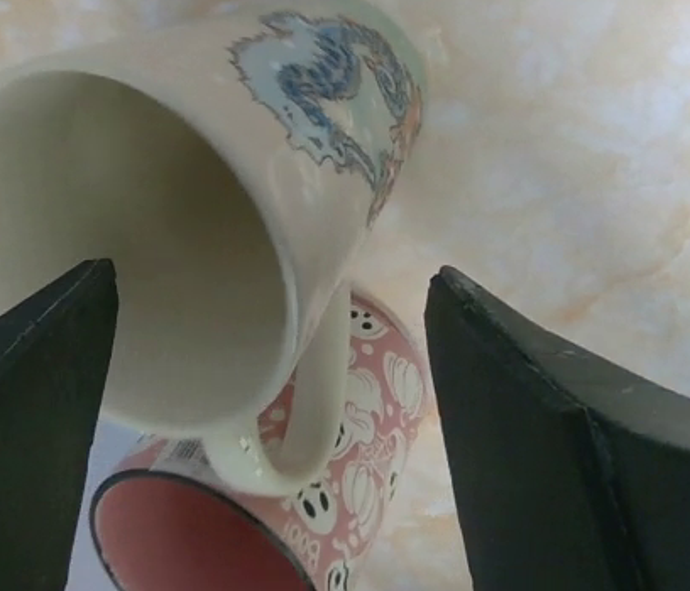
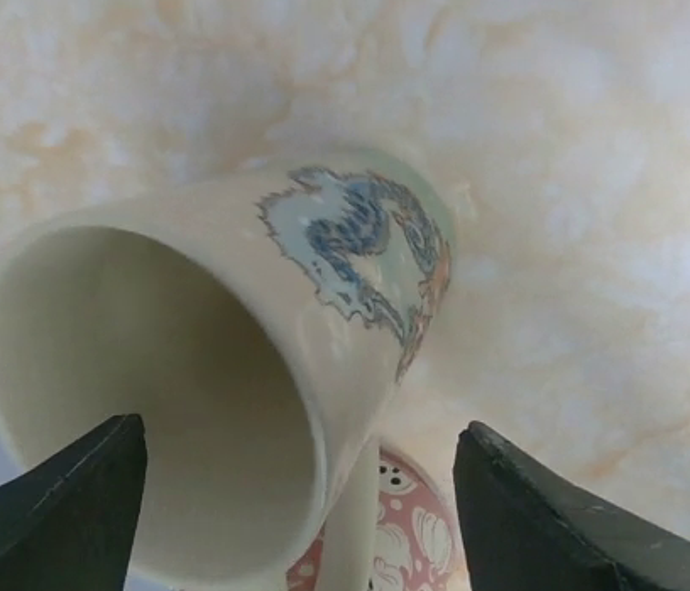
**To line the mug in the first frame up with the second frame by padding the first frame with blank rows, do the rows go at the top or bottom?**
top

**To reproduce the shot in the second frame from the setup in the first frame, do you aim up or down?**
up

